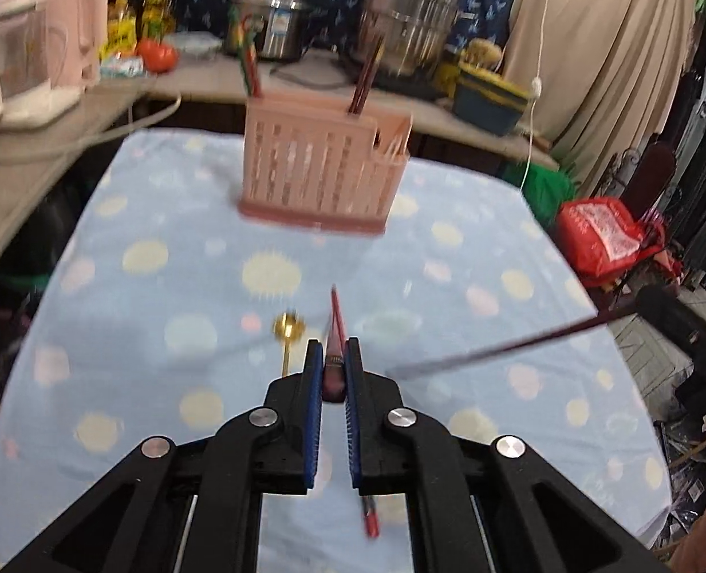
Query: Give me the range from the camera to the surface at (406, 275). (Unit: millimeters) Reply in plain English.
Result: The depth of the surface at (406, 275) is 405 mm.
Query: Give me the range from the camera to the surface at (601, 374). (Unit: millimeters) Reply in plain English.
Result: The depth of the surface at (601, 374) is 366 mm.
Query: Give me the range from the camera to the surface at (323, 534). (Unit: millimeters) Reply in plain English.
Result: The depth of the surface at (323, 534) is 204 mm.
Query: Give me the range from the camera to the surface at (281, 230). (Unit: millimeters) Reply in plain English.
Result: The depth of the surface at (281, 230) is 408 mm.
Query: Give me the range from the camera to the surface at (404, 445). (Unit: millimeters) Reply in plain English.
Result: The depth of the surface at (404, 445) is 75 mm.
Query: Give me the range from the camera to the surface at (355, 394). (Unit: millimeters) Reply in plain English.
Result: The depth of the surface at (355, 394) is 91 mm.
